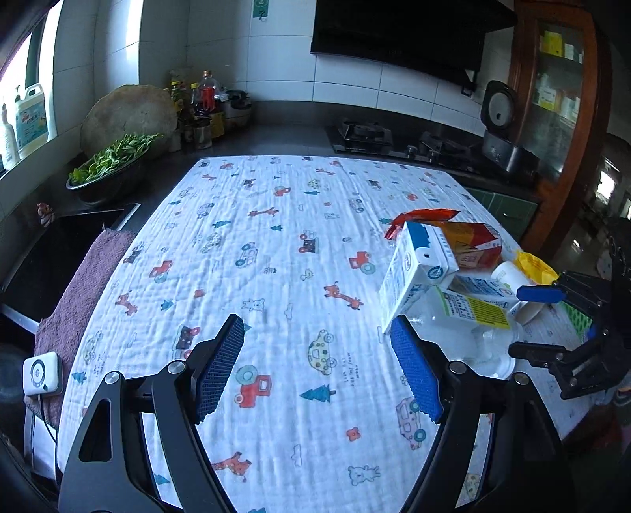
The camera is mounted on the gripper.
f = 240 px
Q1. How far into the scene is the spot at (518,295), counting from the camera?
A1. about 18.7 centimeters

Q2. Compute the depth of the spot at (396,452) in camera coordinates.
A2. about 15.2 centimeters

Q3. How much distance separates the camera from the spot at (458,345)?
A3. about 22.3 centimeters

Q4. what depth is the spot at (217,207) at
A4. about 42.0 centimeters

